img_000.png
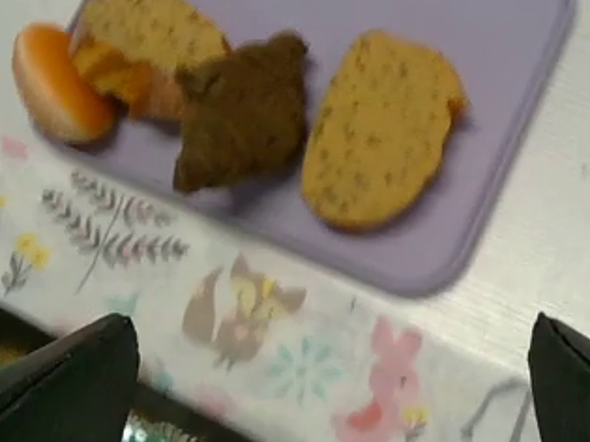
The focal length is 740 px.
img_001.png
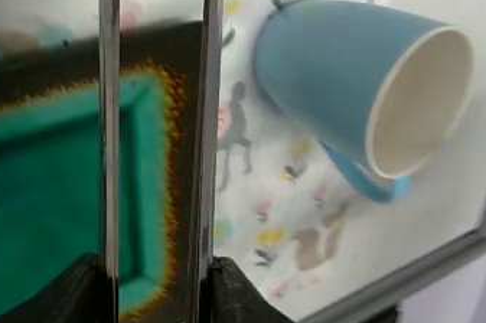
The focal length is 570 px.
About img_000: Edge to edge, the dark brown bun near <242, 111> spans 6.6 centimeters.
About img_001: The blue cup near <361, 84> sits 27.4 centimeters from the camera.
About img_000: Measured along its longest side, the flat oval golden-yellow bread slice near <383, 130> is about 11.4 centimeters.
